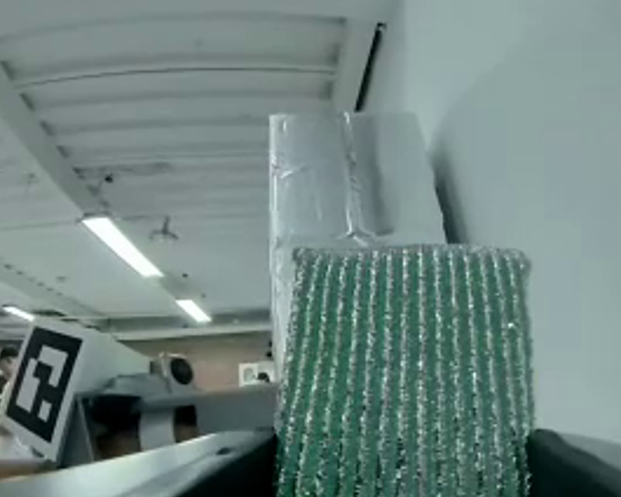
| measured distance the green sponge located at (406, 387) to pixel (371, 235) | 624 mm. |
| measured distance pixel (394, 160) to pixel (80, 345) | 730 mm. |
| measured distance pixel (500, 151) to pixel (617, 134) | 274 mm. |
